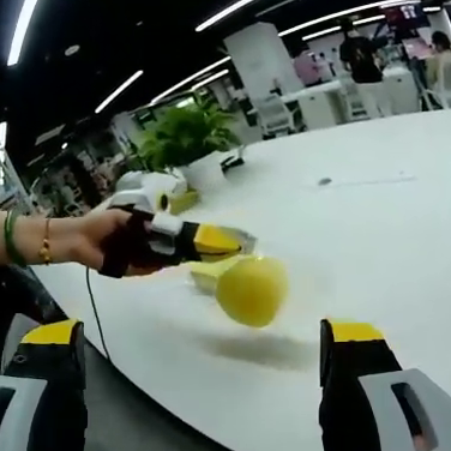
(1) Camera-to-green plant range? Don't use digits.
Solution: Eight hundred thirteen millimetres
(2) Estimate the actual length of the green plant. Don't use digits.
Solution: Three hundred fifty-eight millimetres
